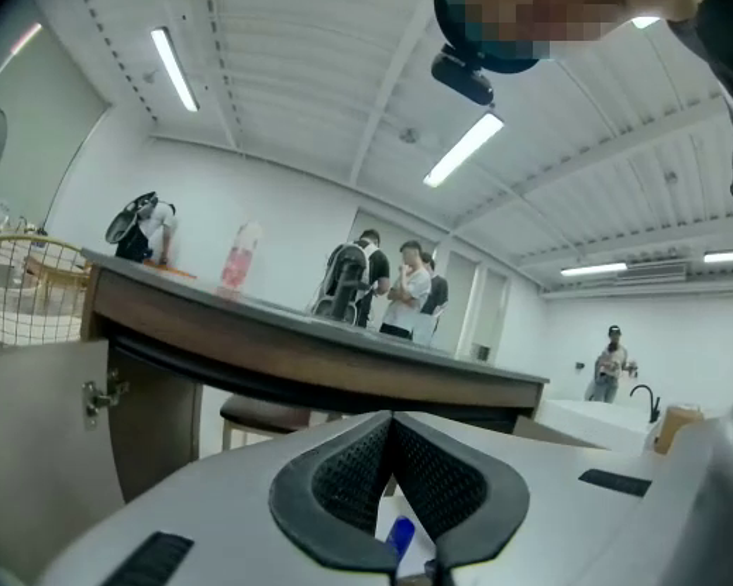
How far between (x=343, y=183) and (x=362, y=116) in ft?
3.92

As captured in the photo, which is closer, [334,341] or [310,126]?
[334,341]

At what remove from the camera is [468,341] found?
11.548 feet

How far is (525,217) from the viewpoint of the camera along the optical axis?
259.5 centimetres

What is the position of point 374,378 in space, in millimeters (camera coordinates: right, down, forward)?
(8, 97, 231)

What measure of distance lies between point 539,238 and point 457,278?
1.59 metres

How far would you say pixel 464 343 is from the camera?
3531mm

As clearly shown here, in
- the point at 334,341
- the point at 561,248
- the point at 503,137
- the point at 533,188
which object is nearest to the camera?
the point at 334,341

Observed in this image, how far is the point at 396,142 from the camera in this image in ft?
7.51

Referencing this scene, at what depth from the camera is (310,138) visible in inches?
102.34

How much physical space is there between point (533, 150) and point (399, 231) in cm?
225.7

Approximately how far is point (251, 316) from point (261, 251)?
307.0 cm

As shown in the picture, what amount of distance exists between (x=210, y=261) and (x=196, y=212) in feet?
2.67

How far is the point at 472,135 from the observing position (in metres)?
1.50

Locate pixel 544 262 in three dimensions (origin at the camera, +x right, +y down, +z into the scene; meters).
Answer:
(3.184, -0.603, 3.082)

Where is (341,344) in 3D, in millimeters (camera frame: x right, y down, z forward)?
(-27, 55, 224)

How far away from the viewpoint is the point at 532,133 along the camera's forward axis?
1.42 m

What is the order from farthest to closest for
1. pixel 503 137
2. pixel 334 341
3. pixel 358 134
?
pixel 358 134 > pixel 503 137 > pixel 334 341

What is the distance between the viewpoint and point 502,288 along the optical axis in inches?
152.94

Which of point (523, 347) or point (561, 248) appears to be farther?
point (523, 347)

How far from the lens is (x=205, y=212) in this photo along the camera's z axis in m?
2.68

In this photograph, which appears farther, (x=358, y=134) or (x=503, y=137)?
(x=358, y=134)

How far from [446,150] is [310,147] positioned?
1894 mm
